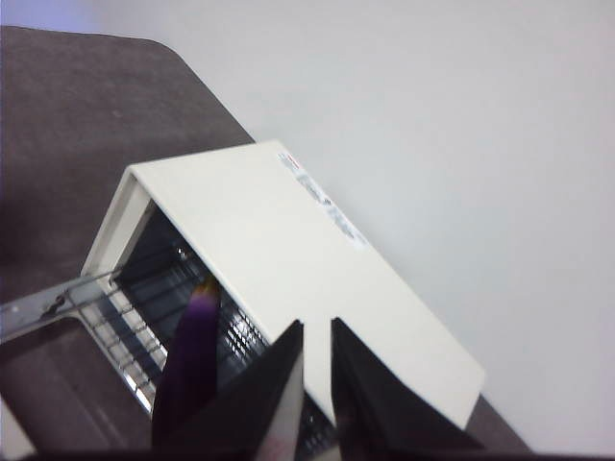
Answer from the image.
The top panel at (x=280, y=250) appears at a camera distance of 0.399 m.
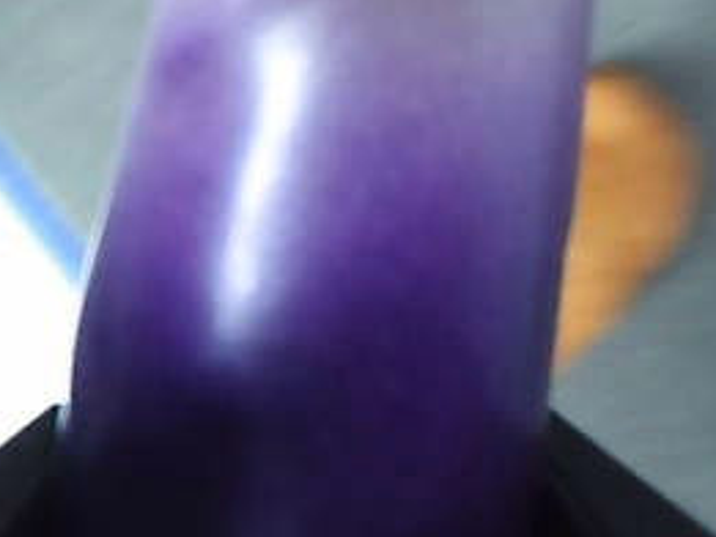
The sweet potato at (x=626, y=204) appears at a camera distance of 0.302 m.
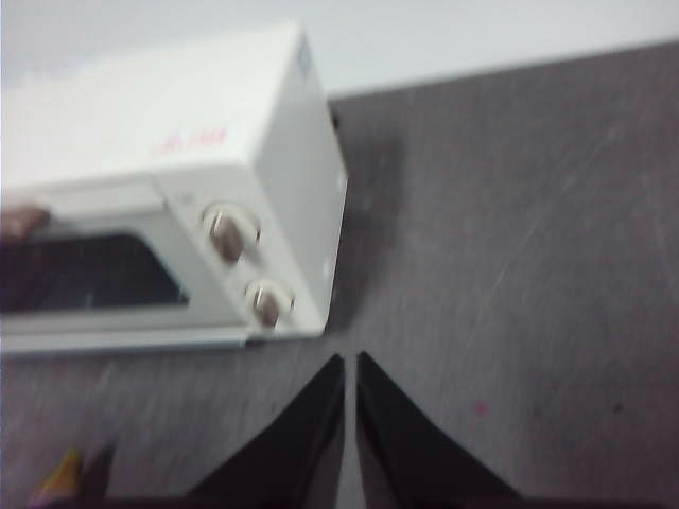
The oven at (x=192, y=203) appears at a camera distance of 0.289 m.
